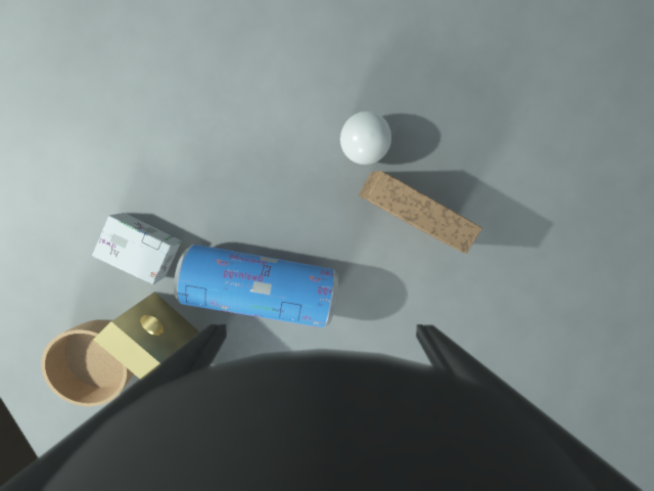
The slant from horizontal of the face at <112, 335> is 0 deg.
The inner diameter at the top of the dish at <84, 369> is 7 cm.
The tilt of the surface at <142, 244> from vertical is 90 deg.
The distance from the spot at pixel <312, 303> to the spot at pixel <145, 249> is 15 cm.
